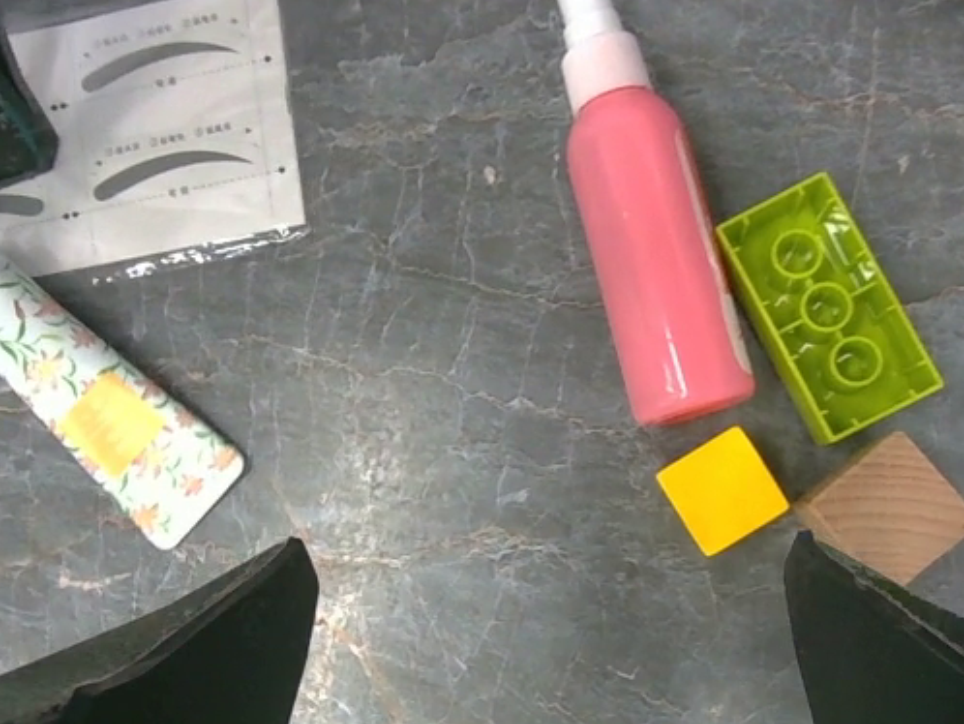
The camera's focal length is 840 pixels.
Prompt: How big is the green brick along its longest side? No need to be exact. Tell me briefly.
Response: My estimate is 6 cm.

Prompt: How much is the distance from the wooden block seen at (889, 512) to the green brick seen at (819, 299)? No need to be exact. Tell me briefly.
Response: About 6 cm, straight-line.

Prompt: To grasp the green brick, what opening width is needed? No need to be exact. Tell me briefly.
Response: 3 cm wide.

